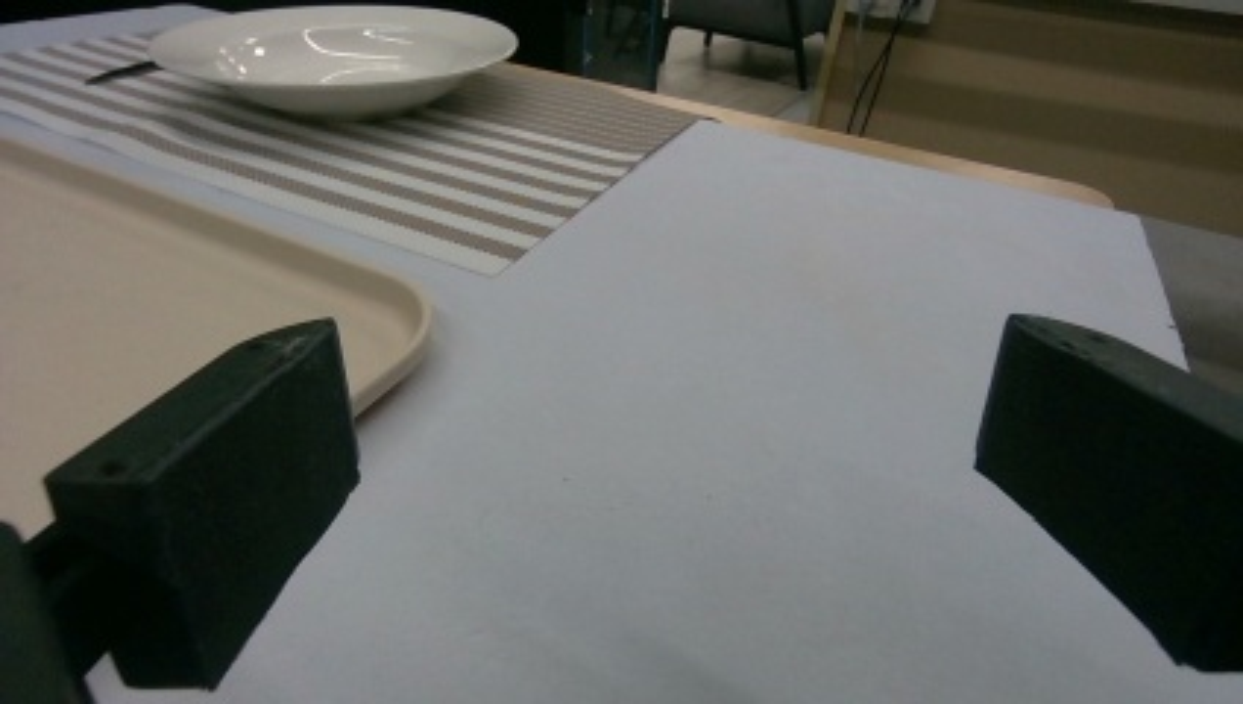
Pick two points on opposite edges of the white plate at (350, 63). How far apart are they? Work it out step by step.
Actual size ≈ 18.1 cm
Edge pixels: (156, 63), (493, 63)
Size in pixels = 493 − 156 = 337 px
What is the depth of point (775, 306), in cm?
24.8
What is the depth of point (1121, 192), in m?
1.315
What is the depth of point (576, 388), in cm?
20.4
